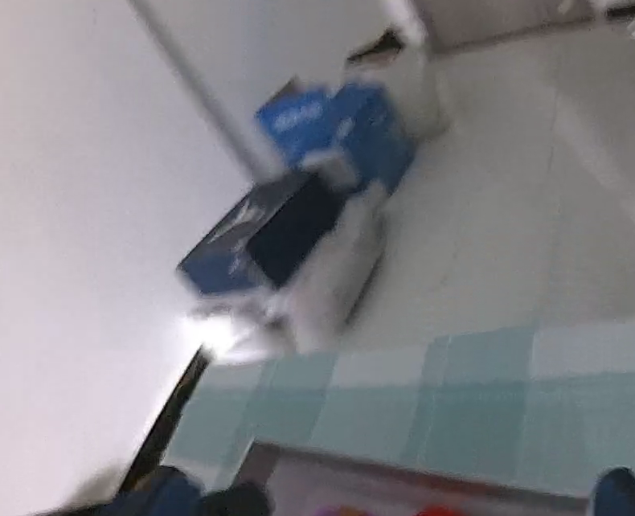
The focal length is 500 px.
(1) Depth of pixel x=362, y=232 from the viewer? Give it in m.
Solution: 1.158
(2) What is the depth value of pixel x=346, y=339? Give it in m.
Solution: 1.040
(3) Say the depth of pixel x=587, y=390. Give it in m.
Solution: 0.232
